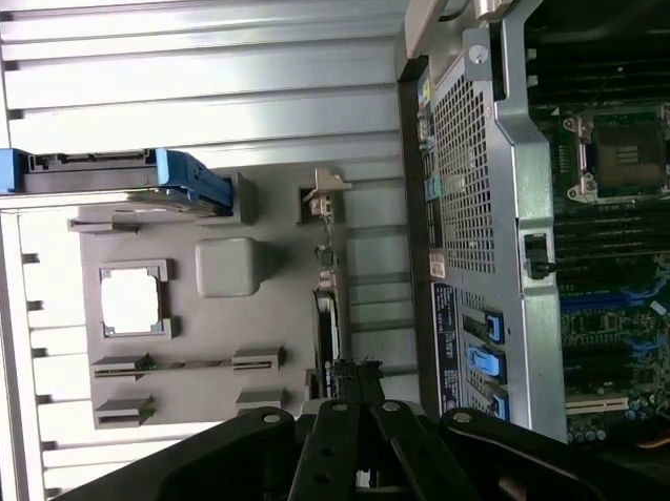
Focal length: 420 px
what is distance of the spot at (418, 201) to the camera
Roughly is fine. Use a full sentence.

Looking through the camera, the spot at (418, 201) is about 332 millimeters away.

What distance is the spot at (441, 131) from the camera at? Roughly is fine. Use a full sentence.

From the viewpoint of this photo, the spot at (441, 131) is 282 millimeters away.

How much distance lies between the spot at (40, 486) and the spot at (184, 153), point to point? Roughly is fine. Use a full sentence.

The estimated distance from the spot at (184, 153) to the spot at (40, 486) is 344 millimeters.

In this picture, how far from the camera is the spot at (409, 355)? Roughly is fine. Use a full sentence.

From the lens, the spot at (409, 355) is about 349 millimeters away.

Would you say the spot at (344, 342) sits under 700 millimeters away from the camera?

Yes

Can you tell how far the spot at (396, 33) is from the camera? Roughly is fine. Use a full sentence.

From where the picture was taken, the spot at (396, 33) is about 345 millimeters away.

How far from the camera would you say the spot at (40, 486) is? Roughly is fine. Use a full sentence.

The range from the camera to the spot at (40, 486) is 347 millimeters.

